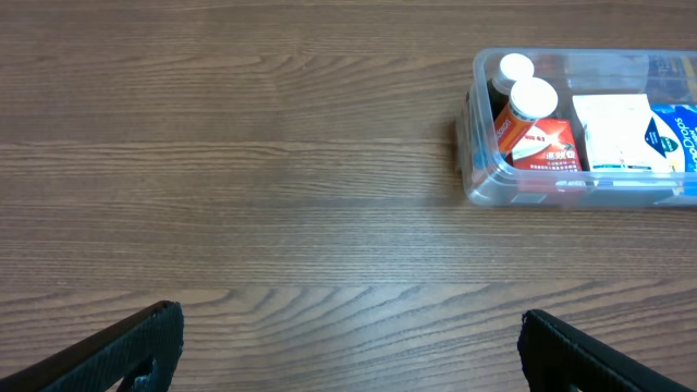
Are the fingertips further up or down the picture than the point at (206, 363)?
up
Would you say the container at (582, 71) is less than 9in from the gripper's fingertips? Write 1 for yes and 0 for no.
0
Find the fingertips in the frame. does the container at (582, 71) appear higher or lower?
higher
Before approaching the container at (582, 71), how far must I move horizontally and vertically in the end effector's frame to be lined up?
right: 9.1in, up: 1.2in
